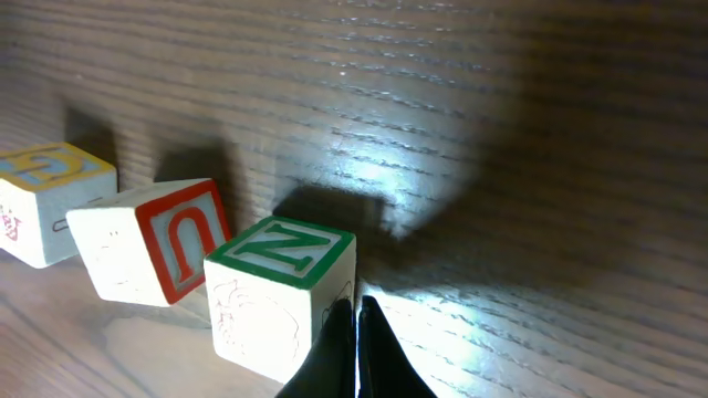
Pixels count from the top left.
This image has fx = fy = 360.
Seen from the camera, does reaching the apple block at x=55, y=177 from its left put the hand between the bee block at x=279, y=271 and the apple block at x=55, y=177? no
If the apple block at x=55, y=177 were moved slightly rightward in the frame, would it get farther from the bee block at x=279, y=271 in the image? no
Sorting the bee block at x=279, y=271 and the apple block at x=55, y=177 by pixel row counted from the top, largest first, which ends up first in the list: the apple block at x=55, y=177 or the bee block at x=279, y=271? the bee block
